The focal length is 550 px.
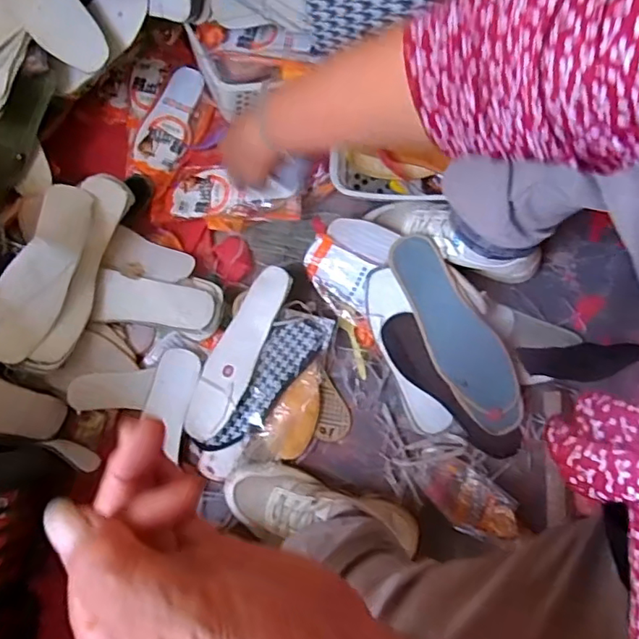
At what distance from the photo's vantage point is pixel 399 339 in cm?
72.7

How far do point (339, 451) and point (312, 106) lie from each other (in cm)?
46.9

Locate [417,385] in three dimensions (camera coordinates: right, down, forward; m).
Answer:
(0.129, 0.085, 0.725)

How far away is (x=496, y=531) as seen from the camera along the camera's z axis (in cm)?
68.3

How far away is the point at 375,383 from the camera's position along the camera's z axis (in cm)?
74.0

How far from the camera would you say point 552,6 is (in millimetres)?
247

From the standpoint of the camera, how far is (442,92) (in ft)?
1.058

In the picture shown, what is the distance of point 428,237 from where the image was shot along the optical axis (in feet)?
2.301

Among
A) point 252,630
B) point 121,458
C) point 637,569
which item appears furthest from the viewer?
point 637,569

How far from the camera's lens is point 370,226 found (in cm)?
72.6

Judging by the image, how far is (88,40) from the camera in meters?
0.677

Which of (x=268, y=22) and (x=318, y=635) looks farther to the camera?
(x=268, y=22)

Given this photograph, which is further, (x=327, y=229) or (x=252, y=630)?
(x=327, y=229)

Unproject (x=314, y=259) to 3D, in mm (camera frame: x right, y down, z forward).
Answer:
(-7, -83, 756)

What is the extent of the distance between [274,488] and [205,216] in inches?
14.74

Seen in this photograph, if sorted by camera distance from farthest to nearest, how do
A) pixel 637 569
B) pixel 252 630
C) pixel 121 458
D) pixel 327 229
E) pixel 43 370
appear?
pixel 327 229, pixel 43 370, pixel 637 569, pixel 121 458, pixel 252 630

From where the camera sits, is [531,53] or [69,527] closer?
[69,527]

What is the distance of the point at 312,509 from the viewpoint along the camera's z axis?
0.644 meters

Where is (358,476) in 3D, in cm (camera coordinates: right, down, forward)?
(5.1, 20.4, 73.0)

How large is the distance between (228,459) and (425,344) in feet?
0.957

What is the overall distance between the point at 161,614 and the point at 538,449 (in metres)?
0.660

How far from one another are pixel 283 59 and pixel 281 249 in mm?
250

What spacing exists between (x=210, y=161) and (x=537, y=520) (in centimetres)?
65.7
